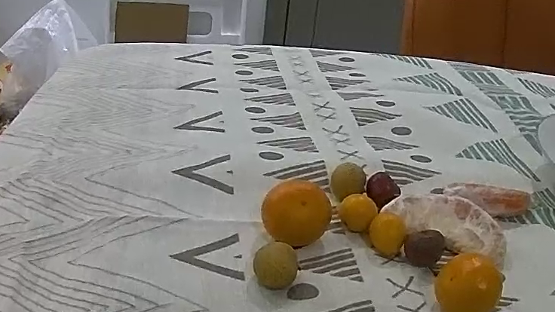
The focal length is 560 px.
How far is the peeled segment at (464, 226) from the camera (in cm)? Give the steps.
True size ≈ 7.9 cm
Edges: (397, 198), (504, 243)
Apparent size = √((504 − 397)² + (243 − 198)²) = 116 px
Depth = focal length × true size ÷ apparent size = 560 × 7.9 ÷ 116 = 38.1 cm
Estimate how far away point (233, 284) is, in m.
0.312
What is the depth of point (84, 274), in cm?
30.0
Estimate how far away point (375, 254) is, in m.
0.352
